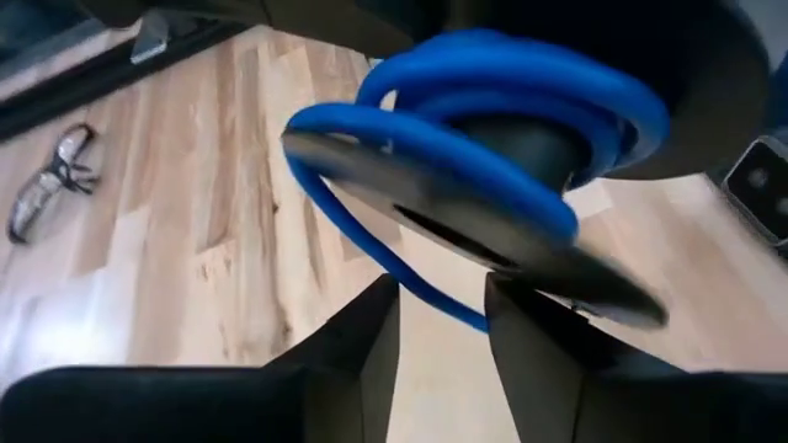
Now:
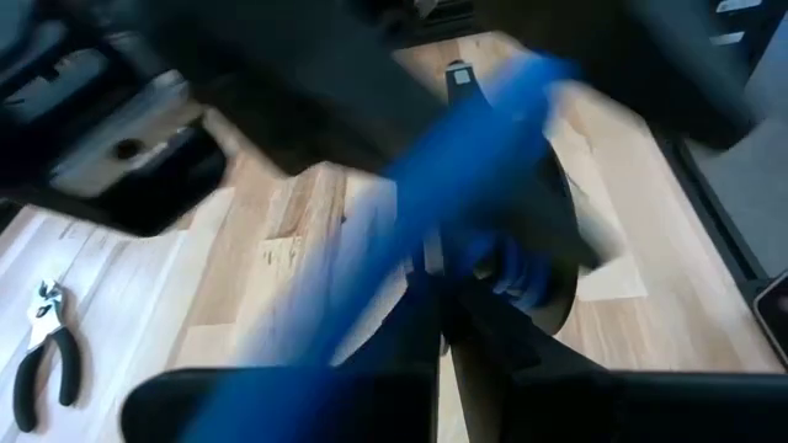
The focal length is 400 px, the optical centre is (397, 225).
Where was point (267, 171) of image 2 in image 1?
[181, 178]
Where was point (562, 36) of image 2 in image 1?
moved
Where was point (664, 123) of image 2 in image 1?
moved
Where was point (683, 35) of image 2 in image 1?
moved
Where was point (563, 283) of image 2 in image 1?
moved
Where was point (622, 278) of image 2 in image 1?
[583, 194]
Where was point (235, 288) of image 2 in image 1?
[174, 316]
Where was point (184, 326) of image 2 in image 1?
hidden
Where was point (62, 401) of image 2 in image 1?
out of view
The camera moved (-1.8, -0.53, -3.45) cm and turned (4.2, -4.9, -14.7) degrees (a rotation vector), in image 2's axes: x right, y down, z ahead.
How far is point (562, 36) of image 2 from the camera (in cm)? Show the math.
Match in image 1: it moved, so can't triangulate
Estimated depth ≈ 8.9 cm
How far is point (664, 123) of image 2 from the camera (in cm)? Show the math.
Match in image 1: it moved, so can't triangulate
Estimated depth ≈ 8.0 cm
